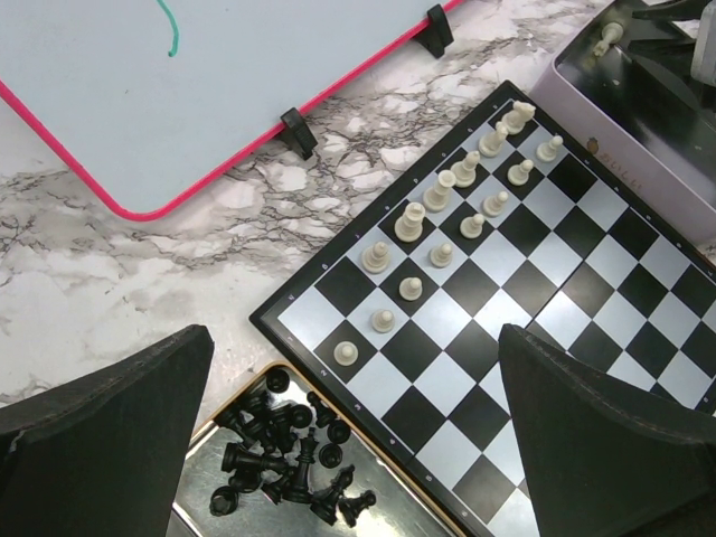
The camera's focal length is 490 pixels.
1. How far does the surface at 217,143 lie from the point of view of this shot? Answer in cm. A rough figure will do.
Maybe 34 cm.
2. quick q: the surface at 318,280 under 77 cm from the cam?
yes
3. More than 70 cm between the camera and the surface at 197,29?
no
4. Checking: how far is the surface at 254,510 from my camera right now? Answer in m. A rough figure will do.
0.31 m or so.
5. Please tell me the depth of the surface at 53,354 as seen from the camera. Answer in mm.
Close to 329 mm.
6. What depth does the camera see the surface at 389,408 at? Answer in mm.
Maybe 320 mm.
